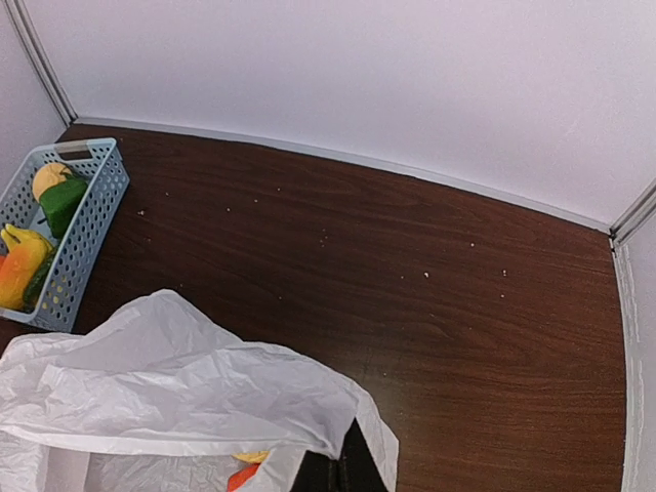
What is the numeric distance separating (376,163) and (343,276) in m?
0.201

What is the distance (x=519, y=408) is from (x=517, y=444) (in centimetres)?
4.3

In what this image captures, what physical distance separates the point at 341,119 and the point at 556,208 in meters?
0.377

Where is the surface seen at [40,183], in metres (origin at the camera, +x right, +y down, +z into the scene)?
(-0.466, -0.095, 0.411)

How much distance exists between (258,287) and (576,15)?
499 millimetres

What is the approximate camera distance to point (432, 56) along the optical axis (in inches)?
14.83

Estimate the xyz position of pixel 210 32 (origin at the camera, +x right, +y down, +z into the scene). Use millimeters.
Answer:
(-175, -303, 414)

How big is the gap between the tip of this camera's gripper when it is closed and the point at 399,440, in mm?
278

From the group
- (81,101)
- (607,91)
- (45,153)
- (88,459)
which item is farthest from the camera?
(81,101)

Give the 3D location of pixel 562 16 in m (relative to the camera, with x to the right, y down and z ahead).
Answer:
(0.260, -0.257, 0.275)

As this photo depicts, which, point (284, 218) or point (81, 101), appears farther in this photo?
point (81, 101)

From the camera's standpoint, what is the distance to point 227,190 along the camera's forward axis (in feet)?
1.601

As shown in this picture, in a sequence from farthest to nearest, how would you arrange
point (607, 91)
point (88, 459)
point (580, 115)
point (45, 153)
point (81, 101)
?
point (81, 101) > point (45, 153) > point (580, 115) > point (607, 91) > point (88, 459)

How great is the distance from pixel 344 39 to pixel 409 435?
46.8 centimetres

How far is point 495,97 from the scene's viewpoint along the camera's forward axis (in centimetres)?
39.4

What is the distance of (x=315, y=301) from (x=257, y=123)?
1.050ft

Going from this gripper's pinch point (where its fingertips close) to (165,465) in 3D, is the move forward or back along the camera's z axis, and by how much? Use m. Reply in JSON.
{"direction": "forward", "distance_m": 0.175}

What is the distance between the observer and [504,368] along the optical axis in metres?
0.357

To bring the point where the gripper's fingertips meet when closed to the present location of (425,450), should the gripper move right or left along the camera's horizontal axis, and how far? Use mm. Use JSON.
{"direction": "right", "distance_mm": 95}

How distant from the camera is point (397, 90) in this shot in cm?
43.2

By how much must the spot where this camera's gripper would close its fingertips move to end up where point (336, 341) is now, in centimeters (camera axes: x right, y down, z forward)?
(0.2, 5.4, 28.3)

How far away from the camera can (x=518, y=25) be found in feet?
1.002

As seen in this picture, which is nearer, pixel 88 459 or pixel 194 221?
pixel 88 459

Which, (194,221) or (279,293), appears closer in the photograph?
(279,293)

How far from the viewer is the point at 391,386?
0.348 meters

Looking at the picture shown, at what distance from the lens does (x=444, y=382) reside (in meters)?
0.351

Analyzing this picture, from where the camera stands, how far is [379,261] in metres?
0.431
